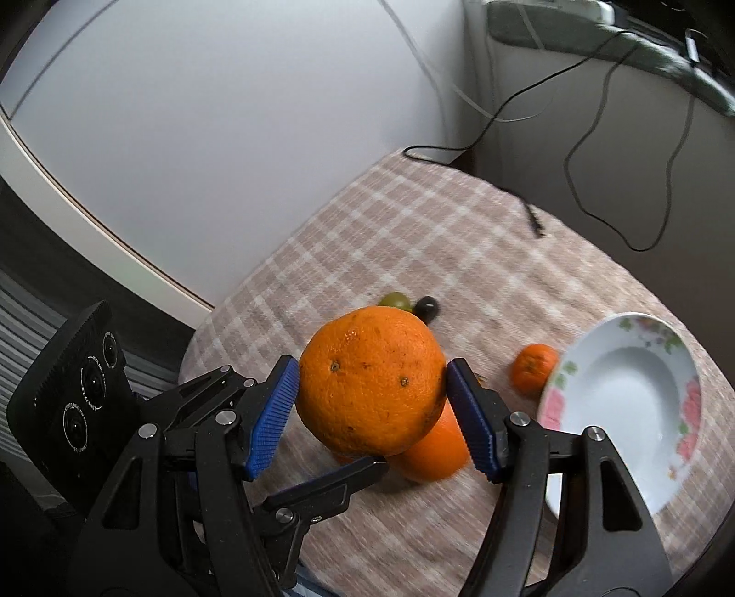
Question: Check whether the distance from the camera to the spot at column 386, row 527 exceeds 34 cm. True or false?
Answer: false

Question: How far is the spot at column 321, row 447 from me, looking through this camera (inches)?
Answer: 8.6 in

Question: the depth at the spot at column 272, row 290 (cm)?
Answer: 32.5 cm

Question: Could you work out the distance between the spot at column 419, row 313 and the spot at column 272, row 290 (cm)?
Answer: 18.0 cm

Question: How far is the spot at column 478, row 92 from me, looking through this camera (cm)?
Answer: 43.8 cm

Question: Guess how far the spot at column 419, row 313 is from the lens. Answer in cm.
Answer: 24.3 cm

